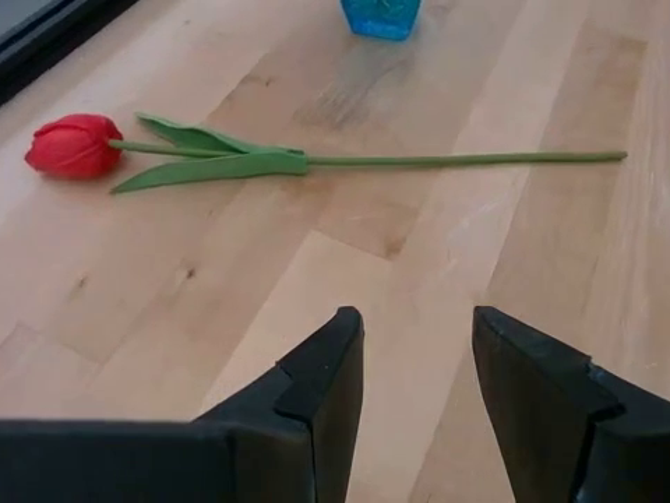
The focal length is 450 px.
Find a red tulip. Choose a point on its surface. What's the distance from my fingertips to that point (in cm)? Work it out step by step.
Where the fingertips would meet: pixel (418, 335), depth ≈ 11.0 cm
Red tulip: pixel (70, 154), depth ≈ 22.8 cm
Ahead = object depth - fingertip depth = 22.8 - 11.0 = 11.8 cm
Right of the fingertips ≈ -16.6 cm
Down from the fingertips ≈ -7.1 cm
Straight-line distance = √(ahead² + right² + down²) = √(11.8² + (-16.6)² + (-7.1)²) = 21.6 cm
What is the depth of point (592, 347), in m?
0.208
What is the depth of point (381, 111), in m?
0.279
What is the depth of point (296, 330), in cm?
20.6
